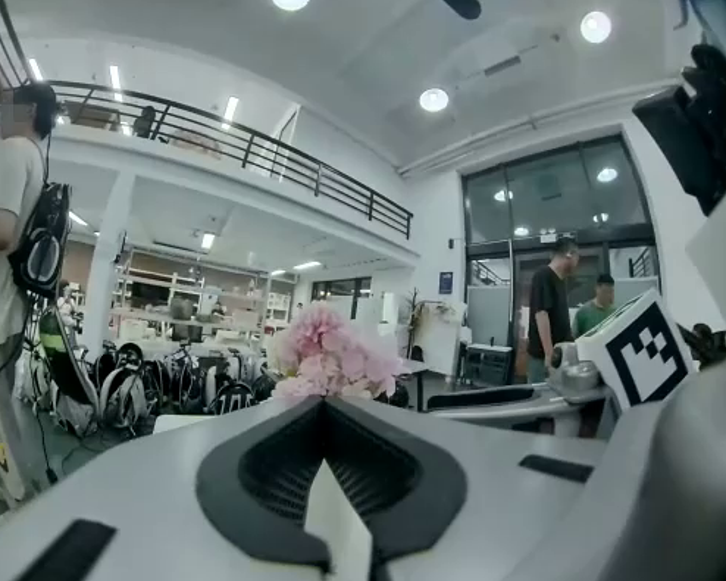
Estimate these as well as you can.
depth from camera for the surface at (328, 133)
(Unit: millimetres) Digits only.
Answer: 3893
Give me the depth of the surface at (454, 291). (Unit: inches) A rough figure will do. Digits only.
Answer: 172
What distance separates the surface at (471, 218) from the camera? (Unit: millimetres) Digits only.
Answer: 4586
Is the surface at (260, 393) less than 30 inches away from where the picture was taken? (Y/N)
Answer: N
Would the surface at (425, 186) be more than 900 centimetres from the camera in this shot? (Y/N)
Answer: N
